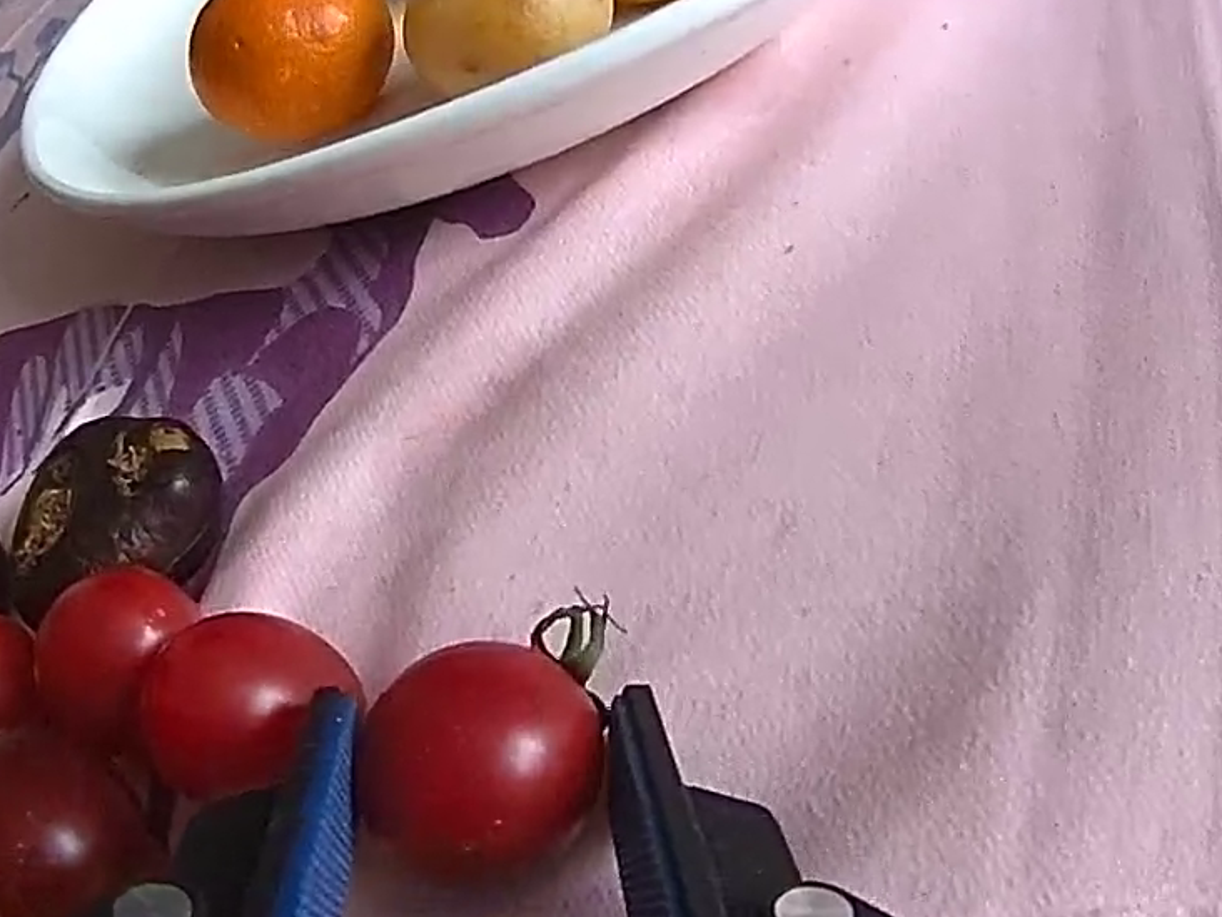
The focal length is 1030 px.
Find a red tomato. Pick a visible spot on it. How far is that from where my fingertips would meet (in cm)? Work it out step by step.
Where the fingertips would meet: pixel (496, 741), depth ≈ 12.9 cm
Red tomato: pixel (479, 755), depth ≈ 11.0 cm
Ahead = object depth - fingertip depth = 11.0 - 12.9 = -1.9 cm
Right of the fingertips ≈ -0.2 cm
Down from the fingertips ≈ -0.4 cm
Distance = √(ahead² + right² + down²) = √((-1.9)² + (-0.2)² + (-0.4)²) = 2.0 cm
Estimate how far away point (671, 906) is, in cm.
8.0
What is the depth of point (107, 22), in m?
0.296
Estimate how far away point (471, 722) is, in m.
0.111
